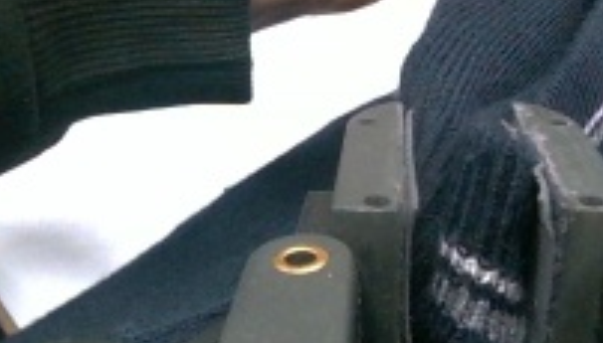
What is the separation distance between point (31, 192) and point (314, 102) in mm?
128

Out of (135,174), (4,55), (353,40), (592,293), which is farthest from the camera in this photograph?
(353,40)

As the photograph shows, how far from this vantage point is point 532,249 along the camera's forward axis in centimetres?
8.9

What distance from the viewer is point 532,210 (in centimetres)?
8.9

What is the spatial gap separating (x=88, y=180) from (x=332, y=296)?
0.784ft

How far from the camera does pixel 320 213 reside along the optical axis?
91 mm

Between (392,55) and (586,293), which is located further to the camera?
(392,55)

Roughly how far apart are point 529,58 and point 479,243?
0.253 feet

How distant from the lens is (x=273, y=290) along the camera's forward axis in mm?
68

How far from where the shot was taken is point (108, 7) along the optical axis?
148mm

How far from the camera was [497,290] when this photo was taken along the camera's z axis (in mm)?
91

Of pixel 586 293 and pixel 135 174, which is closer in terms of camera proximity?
pixel 586 293

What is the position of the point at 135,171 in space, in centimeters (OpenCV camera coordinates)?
(-6.8, 0.0, 29.0)

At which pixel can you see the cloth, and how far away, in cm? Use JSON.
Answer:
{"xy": [586, 7], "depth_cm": 16.4}

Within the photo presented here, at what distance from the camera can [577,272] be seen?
0.077m

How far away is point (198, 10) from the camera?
0.507ft

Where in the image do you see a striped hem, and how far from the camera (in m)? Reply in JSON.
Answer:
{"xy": [476, 234], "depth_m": 0.093}

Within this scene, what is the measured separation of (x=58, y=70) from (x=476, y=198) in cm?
9.9

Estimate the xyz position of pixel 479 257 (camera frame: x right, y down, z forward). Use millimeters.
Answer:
(26, 13, 92)
